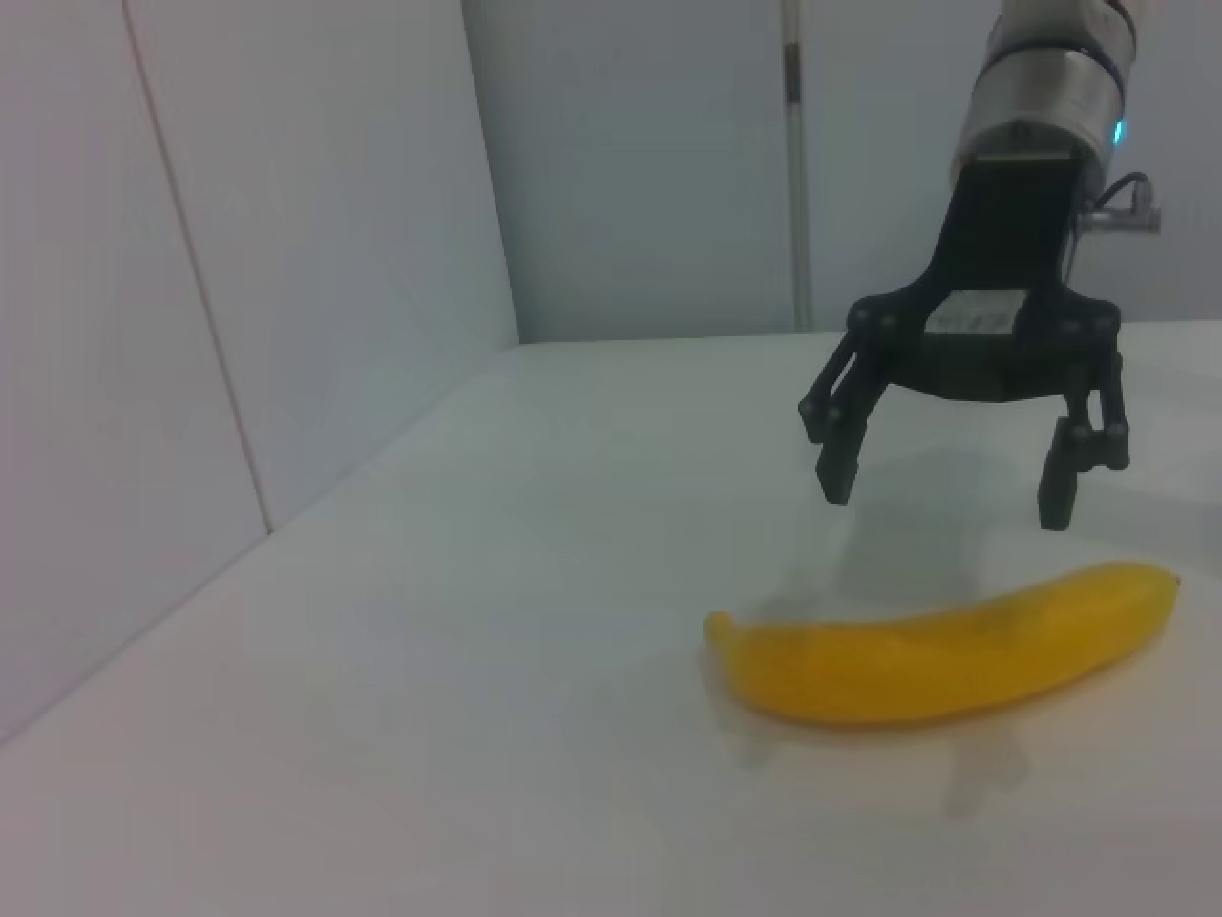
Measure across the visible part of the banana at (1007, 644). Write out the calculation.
Actual size ~ 16.7 cm
Endpoints: (723, 680), (1163, 625)
Size in pixels = sqrt((1163 - 723)**2 + (680 - 625)**2) = 443 px
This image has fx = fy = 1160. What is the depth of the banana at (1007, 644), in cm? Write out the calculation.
Depth = focal length * actual size / size in pixels = 1160 * 16.7 / 443 = 43.7 cm
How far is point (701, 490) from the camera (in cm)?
64.5
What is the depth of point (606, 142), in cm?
90.3
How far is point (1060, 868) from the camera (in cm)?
35.5
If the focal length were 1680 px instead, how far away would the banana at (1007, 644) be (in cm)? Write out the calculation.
Depth = focal length * actual size / size in pixels = 1680 * 16.7 / 443 = 63.3 cm
